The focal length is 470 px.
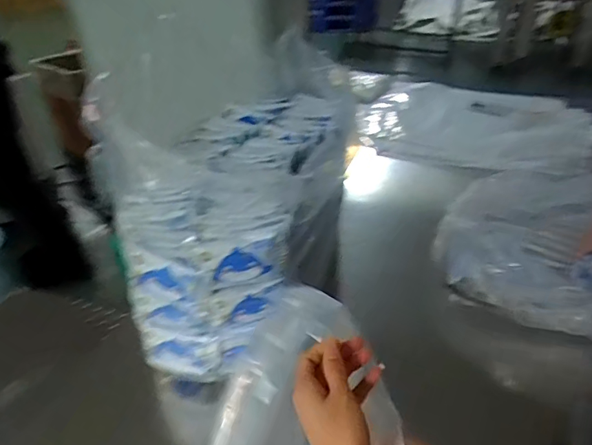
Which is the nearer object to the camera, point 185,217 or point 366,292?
point 185,217

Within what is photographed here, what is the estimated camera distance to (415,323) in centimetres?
107.0

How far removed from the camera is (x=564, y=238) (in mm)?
1102

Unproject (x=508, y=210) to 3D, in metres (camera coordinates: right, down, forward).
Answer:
(0.514, -0.029, 1.125)

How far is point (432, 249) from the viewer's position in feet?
3.530

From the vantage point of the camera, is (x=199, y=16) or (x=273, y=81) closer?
(x=273, y=81)

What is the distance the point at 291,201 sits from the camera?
0.733 meters

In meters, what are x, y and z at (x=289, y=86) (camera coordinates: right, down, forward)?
(-0.014, -0.313, 1.073)

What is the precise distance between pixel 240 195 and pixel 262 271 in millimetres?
145

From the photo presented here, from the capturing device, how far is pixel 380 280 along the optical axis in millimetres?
1109

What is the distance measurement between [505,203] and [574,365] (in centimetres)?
38.2

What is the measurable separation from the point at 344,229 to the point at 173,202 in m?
0.496

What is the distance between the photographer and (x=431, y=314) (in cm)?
106.4

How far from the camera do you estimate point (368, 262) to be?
111.7 cm

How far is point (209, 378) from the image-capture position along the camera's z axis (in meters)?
0.775

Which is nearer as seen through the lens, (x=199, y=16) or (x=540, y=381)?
(x=540, y=381)

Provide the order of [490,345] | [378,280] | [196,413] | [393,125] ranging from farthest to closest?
[393,125] → [378,280] → [490,345] → [196,413]

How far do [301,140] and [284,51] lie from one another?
214mm

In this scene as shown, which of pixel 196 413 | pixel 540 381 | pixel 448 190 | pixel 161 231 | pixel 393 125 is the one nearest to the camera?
pixel 161 231

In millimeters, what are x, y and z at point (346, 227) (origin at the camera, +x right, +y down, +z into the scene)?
(123, 13, 1142)

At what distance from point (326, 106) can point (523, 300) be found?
0.570 meters

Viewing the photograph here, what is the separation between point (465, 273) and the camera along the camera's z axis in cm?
98.0

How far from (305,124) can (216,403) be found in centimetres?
58.0
